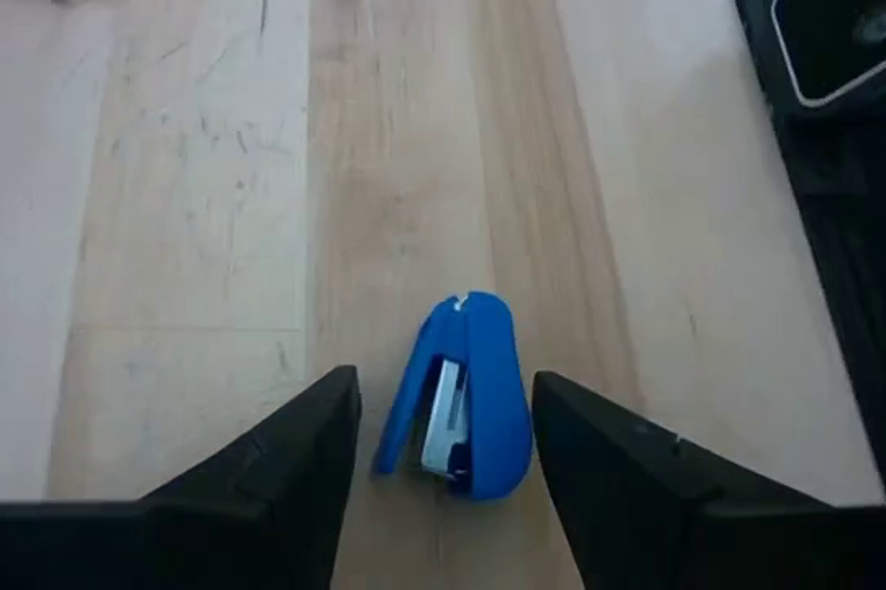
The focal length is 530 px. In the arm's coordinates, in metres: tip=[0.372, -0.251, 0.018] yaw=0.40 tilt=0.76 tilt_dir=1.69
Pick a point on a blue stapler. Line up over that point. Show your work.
Blue stapler: at (458, 394)
Going straight down, the gripper lands at: (446, 393)
Offset right in the picture ≈ 0.001 m
Offset up in the picture ≈ -0.001 m
Picture right, in the arm's axes = (cos(yaw), sin(yaw)) = (cos(0.40), sin(0.40)) = (0.921, 0.389)
Picture up, in the arm's axes = (-sin(yaw), cos(yaw)) = (-0.389, 0.921)
Move = offset right * picture right + offset up * picture up = 0.001 * (0.921, 0.389) + (-0.001) * (-0.389, 0.921) = (0.001, -0.001) m
Target = tip + move = (0.372, -0.251) + (0.001, -0.001) = (0.373, -0.252) m
Length of the move = sqrt(0.001^2 + (-0.001)^2) = 0.001 m
Lined up to begin with (within 0.02 m)? 0.001 < 0.02, so yes
